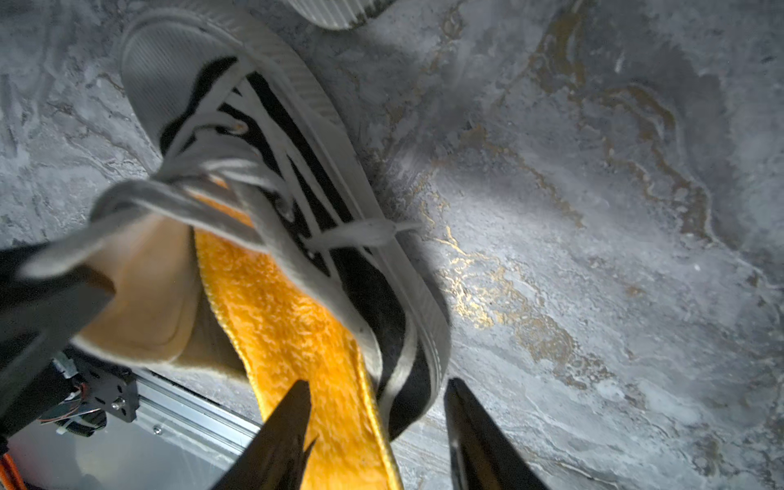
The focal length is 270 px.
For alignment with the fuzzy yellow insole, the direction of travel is left.
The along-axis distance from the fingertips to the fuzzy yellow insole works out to 2.8 centimeters.
